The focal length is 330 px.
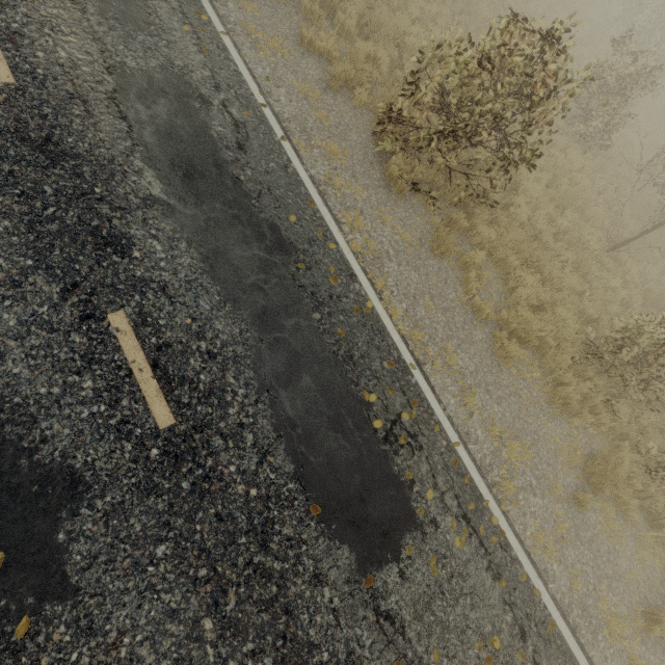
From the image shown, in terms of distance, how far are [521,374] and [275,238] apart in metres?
5.44

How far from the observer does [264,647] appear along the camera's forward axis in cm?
350

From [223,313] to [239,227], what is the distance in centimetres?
146

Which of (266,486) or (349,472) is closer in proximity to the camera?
(266,486)

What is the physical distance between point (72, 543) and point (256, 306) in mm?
3193

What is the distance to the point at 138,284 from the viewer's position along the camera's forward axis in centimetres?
419

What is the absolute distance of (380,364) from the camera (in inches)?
210

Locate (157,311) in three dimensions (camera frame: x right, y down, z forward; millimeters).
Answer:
(-2197, -267, 4172)

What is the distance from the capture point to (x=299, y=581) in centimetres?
383

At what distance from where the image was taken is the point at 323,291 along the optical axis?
5.34 m

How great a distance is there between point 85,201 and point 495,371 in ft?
23.7

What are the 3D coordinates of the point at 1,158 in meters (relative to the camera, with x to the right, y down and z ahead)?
(-4.02, -2.11, 4.04)

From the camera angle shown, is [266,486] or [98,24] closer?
[266,486]

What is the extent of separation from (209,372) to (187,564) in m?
2.05

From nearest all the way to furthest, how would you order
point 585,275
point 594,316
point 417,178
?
point 417,178
point 594,316
point 585,275

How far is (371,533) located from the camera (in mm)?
4340

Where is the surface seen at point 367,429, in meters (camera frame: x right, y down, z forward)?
(0.51, 1.41, 4.83)

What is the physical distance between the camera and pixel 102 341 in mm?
3828

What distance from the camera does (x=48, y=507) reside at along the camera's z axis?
3.21 meters

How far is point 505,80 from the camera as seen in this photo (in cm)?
596

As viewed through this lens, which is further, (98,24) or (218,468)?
(98,24)

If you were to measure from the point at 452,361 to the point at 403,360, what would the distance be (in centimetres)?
108

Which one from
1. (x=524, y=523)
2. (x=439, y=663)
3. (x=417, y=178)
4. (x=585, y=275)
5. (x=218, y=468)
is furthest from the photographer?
(x=585, y=275)
